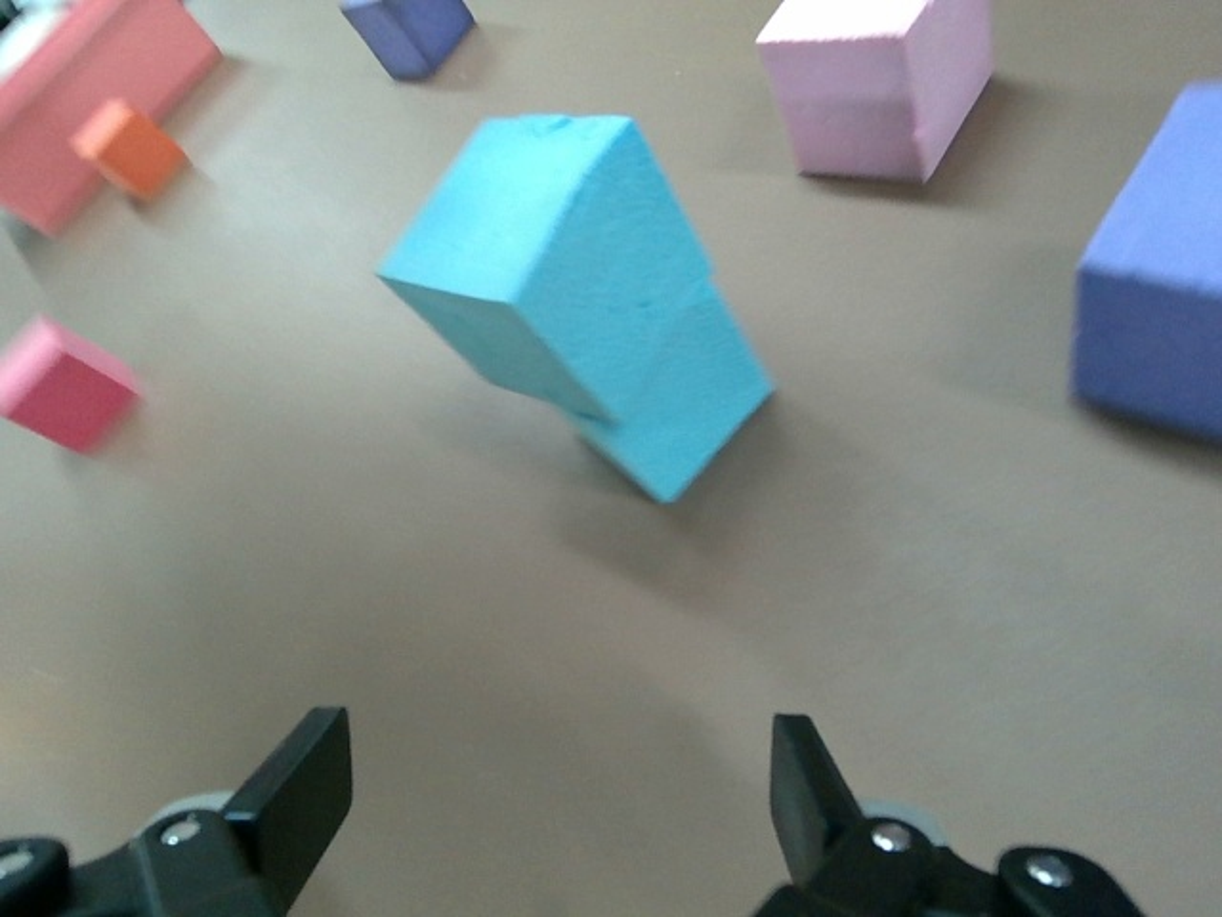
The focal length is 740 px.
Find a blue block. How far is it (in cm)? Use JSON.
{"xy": [554, 258], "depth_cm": 18.9}
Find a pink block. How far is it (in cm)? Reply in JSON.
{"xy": [65, 390], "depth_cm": 50.6}
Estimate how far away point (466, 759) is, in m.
0.261
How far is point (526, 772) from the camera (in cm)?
24.8
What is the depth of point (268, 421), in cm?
43.7
